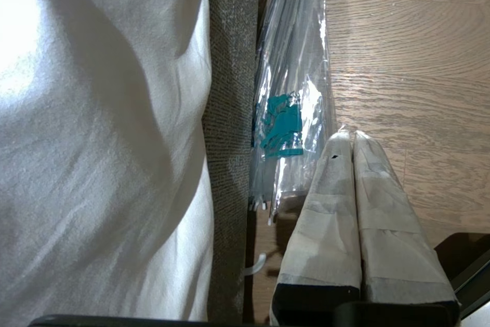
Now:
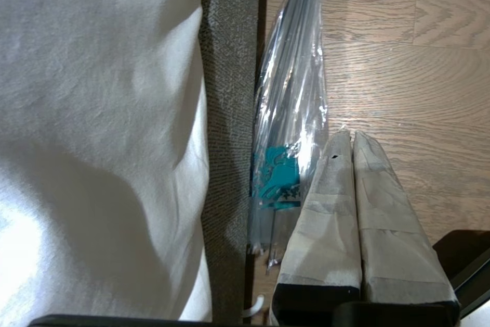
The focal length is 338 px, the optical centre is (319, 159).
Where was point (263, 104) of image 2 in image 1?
[265, 56]
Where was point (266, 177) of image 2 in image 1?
[268, 128]
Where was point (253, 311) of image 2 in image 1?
[254, 270]
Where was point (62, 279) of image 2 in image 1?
[62, 76]
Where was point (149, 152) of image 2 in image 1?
[151, 25]
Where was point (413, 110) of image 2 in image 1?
[416, 65]
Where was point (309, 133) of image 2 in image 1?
[312, 82]
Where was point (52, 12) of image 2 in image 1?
out of view
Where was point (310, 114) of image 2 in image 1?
[312, 65]
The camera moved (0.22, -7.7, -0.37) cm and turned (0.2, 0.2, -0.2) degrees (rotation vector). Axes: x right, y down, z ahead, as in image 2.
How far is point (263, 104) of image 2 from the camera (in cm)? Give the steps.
In image 1: (265, 56)
Lens distortion: small
Without the rotation = (265, 56) rotated by (-0.2, -0.2, 0.2) degrees = (264, 57)
Shift in y = 57 - 104 = -47 px
Pixels from centre = 57 - 159 = -102 px
Depth = (focal length · move down - pixels from centre · move ahead) / shift = (338 · (-7.7) - (-102) · (-0.37)) / (-47) = (-2602.6 - 37.74) / (-47) = -2640.34 / (-47) = 56.2 cm
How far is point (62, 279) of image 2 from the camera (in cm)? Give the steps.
In image 1: (62, 76)
Lens distortion: small
Without the rotation = (62, 76) rotated by (-0.2, -0.2, 0.2) degrees = (61, 76)
Shift in y = 76 - 279 = -203 px
Pixels from centre = 76 - 159 = -83 px
Depth = (focal length · move down - pixels from centre · move ahead) / shift = (338 · (-7.7) - (-83) · (-0.37)) / (-203) = (-2602.6 - 30.71) / (-203) = -2633.31 / (-203) = 13.0 cm
